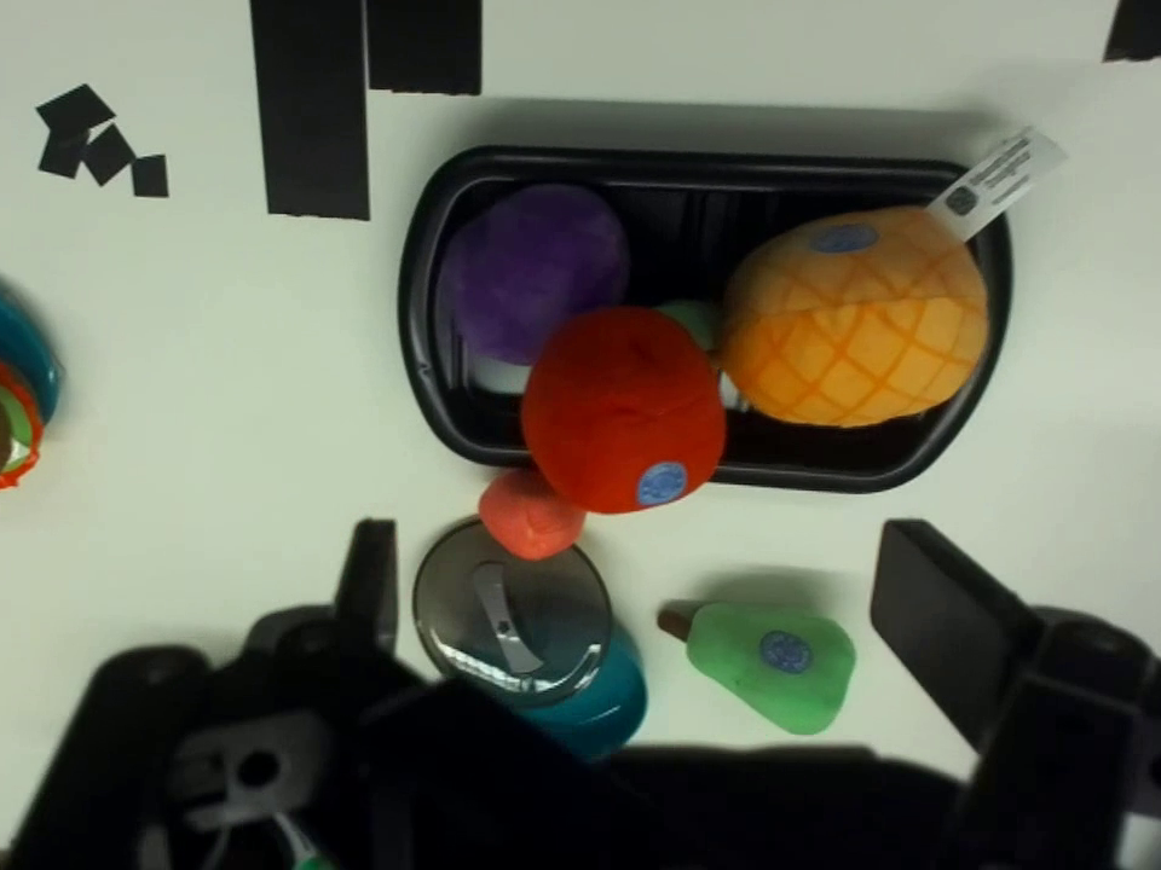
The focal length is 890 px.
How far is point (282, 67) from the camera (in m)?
0.392
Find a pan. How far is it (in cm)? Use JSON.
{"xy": [610, 700], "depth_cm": 51.5}
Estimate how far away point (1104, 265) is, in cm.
37.7
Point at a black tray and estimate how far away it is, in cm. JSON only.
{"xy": [808, 474], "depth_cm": 41.0}
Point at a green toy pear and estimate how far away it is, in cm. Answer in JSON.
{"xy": [770, 666], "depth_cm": 44.1}
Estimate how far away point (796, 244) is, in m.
0.339
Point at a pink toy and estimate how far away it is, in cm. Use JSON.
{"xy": [531, 514], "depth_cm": 41.9}
